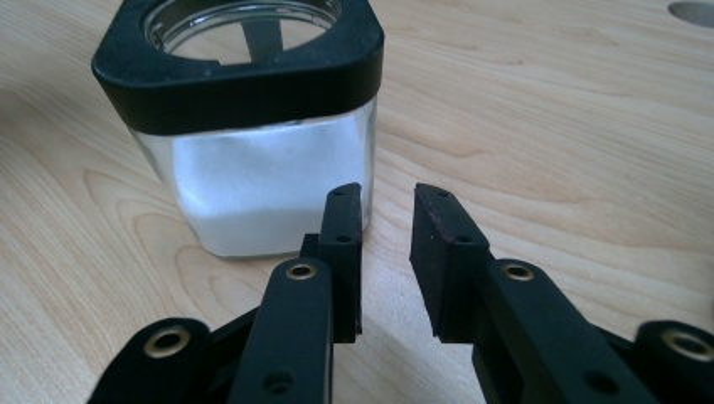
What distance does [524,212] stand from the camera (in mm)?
159

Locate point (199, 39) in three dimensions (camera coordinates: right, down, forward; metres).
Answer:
(-0.054, -0.056, 0.126)

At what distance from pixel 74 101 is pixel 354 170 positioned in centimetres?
19.9

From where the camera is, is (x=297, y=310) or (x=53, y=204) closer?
(x=297, y=310)

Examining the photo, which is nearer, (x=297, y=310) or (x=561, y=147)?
(x=297, y=310)

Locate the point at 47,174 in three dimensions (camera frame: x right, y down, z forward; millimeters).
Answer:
(-151, -14, 178)

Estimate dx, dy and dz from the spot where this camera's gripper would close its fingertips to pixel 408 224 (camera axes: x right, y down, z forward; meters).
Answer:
(0.013, 0.003, 0.044)

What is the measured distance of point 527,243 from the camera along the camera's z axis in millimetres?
149

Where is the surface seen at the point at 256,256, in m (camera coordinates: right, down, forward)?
(-0.040, 0.022, 0.146)

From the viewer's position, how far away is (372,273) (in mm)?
141

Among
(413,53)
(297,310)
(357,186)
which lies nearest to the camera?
(297,310)

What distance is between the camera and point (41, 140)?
19.5 cm

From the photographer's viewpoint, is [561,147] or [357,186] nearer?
[357,186]

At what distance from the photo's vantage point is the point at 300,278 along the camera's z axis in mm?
70

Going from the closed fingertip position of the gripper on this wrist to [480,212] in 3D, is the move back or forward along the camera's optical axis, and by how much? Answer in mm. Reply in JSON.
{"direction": "forward", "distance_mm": 47}

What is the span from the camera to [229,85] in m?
0.084

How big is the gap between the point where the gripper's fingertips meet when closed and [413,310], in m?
0.039

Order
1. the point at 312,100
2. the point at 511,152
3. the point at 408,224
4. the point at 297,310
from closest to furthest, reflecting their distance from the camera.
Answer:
the point at 297,310, the point at 312,100, the point at 408,224, the point at 511,152

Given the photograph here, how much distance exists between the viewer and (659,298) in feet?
0.437

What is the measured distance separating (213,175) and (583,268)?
0.458ft

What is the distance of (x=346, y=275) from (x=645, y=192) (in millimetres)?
163

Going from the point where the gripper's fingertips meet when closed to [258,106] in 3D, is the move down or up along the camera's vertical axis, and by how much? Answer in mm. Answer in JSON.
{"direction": "up", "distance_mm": 30}

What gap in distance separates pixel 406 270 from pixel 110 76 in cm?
11.1

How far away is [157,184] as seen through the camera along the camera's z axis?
0.567 feet

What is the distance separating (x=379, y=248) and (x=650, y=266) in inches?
4.16

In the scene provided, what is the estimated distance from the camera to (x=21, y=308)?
13.3cm

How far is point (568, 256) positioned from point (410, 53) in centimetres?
16.8
